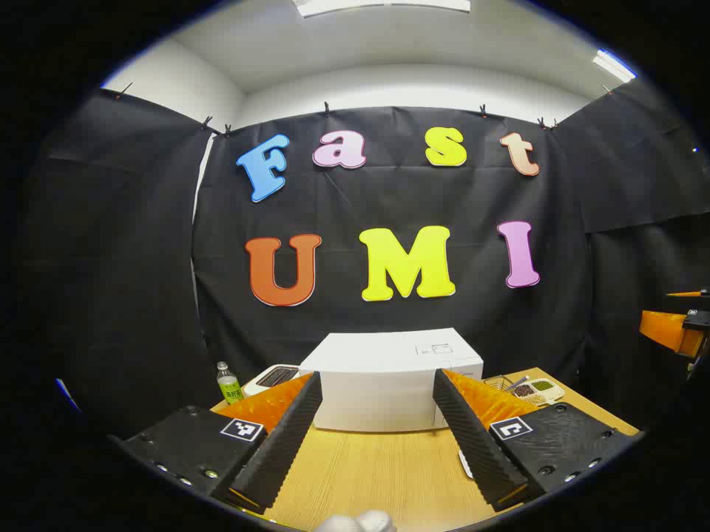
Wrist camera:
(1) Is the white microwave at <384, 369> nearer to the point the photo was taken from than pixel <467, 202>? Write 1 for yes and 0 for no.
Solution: 1
